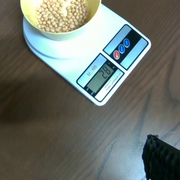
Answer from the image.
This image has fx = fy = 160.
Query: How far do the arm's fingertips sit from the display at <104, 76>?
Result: 19.9 centimeters
